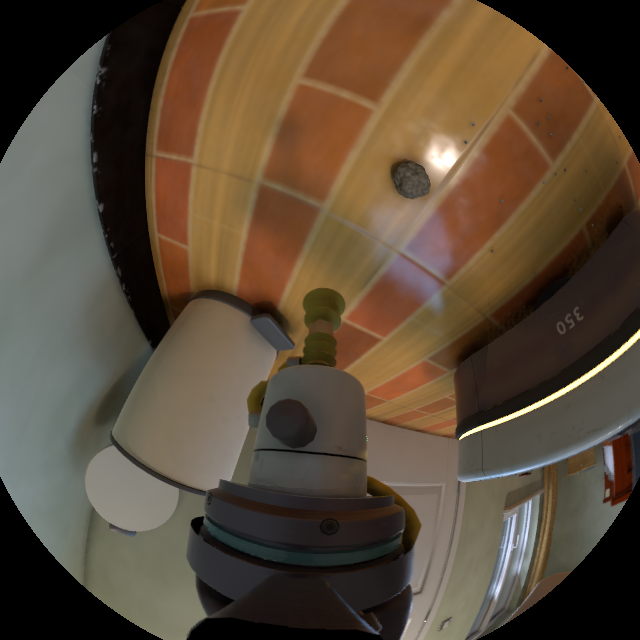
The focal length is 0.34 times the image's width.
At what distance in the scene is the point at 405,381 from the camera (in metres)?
0.490

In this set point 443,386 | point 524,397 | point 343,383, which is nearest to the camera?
point 343,383

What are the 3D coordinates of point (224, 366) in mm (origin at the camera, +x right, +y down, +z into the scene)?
(-155, 75, 319)

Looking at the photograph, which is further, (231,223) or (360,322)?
(360,322)

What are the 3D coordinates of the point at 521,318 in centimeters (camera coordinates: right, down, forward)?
(36.0, -0.3, 26.4)

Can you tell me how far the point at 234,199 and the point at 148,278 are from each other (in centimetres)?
31.1

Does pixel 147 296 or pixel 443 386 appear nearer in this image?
pixel 147 296

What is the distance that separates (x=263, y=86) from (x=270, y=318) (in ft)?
1.107

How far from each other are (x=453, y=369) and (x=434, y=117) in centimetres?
46.7

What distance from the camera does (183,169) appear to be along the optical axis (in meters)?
0.212

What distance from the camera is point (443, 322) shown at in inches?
12.73

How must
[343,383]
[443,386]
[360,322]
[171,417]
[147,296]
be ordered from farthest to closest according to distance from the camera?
1. [443,386]
2. [147,296]
3. [360,322]
4. [171,417]
5. [343,383]

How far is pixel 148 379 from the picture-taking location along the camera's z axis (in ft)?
0.846

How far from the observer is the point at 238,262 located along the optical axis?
1.079 feet

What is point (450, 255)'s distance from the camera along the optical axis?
0.237 meters

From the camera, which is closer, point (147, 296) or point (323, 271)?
point (323, 271)

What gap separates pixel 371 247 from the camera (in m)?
0.262

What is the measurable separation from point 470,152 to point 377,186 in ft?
0.387

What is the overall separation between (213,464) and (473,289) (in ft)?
1.545

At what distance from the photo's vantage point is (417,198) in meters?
0.198

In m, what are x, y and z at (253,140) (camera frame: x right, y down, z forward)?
(-0.078, -0.209, 0.180)

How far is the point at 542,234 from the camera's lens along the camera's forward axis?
0.521 ft

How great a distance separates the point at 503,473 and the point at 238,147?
0.536 m
